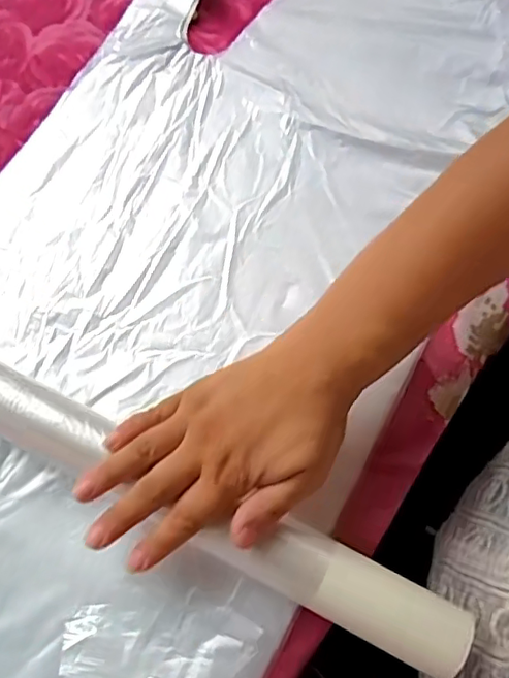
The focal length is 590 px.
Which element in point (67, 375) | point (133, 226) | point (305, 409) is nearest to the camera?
point (305, 409)

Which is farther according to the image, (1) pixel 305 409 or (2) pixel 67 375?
(2) pixel 67 375

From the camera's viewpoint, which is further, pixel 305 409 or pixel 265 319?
pixel 265 319

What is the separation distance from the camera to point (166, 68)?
1.496 ft

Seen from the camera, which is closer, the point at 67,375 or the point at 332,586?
the point at 332,586

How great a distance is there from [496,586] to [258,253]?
0.251 m

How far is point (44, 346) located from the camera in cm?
37.4

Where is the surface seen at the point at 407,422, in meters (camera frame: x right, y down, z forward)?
(0.094, 0.057, 0.382)

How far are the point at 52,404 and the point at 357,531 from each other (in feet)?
0.638

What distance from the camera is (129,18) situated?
0.464 meters

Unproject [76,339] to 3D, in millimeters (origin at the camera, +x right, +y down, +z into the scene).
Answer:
(-119, 3, 378)

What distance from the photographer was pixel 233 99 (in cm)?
45.1

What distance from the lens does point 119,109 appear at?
1.452 ft

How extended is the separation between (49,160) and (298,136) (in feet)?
0.592

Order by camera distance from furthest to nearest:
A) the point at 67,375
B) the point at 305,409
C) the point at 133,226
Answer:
the point at 133,226
the point at 67,375
the point at 305,409

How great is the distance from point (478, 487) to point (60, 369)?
288 mm

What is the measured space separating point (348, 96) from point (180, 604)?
368mm

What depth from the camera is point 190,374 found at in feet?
1.238

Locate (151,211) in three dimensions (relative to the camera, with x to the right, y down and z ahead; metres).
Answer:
(-0.075, -0.085, 0.415)

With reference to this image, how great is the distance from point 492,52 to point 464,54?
0.022m

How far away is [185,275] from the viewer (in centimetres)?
40.0

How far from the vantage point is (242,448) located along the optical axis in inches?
11.73

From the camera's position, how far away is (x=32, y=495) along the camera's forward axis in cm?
34.0
